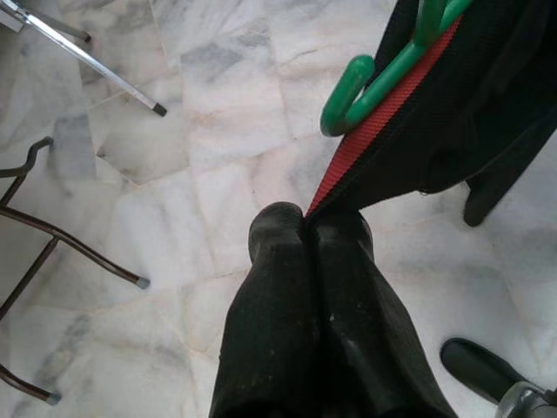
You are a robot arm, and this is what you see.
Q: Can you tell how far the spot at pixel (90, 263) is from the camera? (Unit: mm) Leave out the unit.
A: 906
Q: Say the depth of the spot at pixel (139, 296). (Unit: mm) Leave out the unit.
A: 842
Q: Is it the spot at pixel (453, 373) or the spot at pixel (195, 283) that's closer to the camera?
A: spot at pixel (453, 373)
